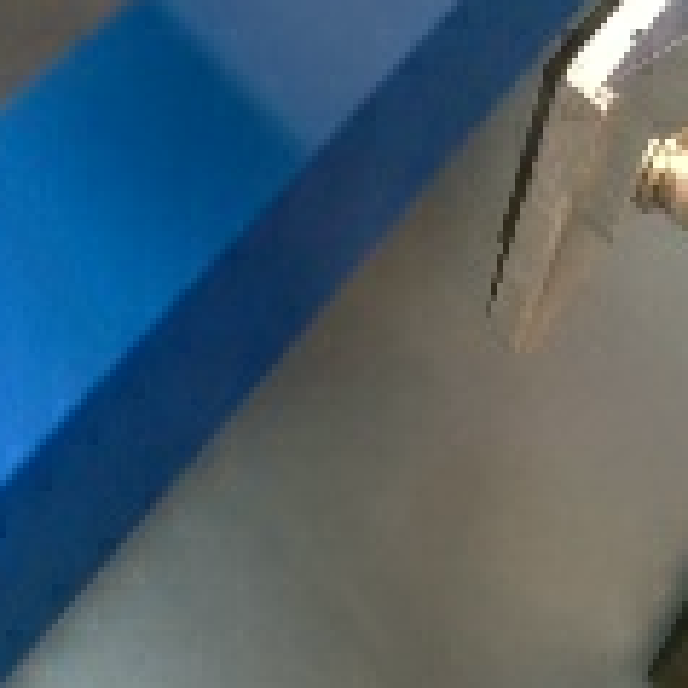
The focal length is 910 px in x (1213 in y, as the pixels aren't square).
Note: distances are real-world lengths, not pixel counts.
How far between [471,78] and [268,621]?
3.16 inches

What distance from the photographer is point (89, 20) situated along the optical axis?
185mm

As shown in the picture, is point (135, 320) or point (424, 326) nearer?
point (135, 320)

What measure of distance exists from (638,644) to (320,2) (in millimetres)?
88

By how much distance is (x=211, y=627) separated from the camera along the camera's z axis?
0.449 feet

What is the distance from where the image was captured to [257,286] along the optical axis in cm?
13.4

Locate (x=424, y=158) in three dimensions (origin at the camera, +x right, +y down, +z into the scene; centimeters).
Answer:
(1.5, -2.6, 16.6)

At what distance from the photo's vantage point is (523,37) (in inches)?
6.97

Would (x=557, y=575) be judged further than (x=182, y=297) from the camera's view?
Yes

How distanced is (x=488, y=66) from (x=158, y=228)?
7.6 centimetres

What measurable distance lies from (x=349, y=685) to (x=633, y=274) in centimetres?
7.9

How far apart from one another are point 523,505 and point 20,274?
83 mm

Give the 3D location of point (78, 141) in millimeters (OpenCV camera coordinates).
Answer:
(-38, -22, 125)

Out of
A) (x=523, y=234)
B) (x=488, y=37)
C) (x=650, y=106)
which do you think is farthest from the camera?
(x=488, y=37)

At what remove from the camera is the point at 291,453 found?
15.0cm

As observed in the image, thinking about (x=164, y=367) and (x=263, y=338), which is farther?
(x=263, y=338)

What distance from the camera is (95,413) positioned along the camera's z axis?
11.3 centimetres

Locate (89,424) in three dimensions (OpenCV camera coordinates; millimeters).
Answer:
(-32, 8, 114)

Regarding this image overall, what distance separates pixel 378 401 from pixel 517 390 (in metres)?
0.024

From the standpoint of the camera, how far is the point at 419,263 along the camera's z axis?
16.8 cm

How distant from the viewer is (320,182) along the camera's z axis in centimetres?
13.5

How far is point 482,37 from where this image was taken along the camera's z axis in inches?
6.28

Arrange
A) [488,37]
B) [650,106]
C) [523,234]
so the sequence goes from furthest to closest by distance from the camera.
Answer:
[488,37] → [523,234] → [650,106]
